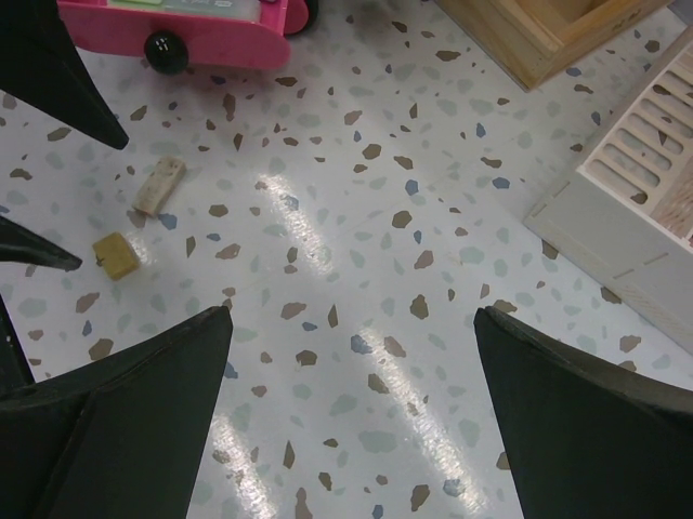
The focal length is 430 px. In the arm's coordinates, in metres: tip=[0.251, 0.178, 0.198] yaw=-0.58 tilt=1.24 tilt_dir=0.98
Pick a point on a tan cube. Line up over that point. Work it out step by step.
Tan cube: at (119, 260)
Where the gripper would land: (343, 377)
Offset right in the image ≈ -0.177 m
Offset up in the image ≈ 0.086 m
Image right, in the arm's axes = (cos(yaw), sin(yaw)) = (cos(-0.58), sin(-0.58)) = (0.836, -0.548)
Image up, in the arm's axes = (-sin(yaw), cos(yaw)) = (0.548, 0.836)
Move = offset right × image right + offset up × image up = -0.177 × (0.836, -0.548) + 0.086 × (0.548, 0.836) = (-0.101, 0.169) m
Goal = tip + move = (0.251, 0.178) + (-0.101, 0.169) = (0.150, 0.347) m
Length of the move = √((-0.101)² + 0.169²) = 0.197 m
Lined up before the move (within 0.02 m)? 0.197 ≥ 0.02, so no
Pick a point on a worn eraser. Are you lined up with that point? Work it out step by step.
Worn eraser: at (155, 191)
Where the gripper would land: (343, 377)
Offset right in the image ≈ -0.159 m
Offset up in the image ≈ 0.147 m
Image right, in the arm's axes = (cos(yaw), sin(yaw)) = (cos(-0.58), sin(-0.58)) = (0.836, -0.548)
Image up, in the arm's axes = (-sin(yaw), cos(yaw)) = (0.548, 0.836)
Move = offset right × image right + offset up × image up = -0.159 × (0.836, -0.548) + 0.147 × (0.548, 0.836) = (-0.052, 0.210) m
Goal = tip + move = (0.251, 0.178) + (-0.052, 0.210) = (0.199, 0.388) m
Length of the move = √((-0.052)² + 0.210²) = 0.216 m
Lined up (within 0.02 m)? 0.216 ≥ 0.02, so no
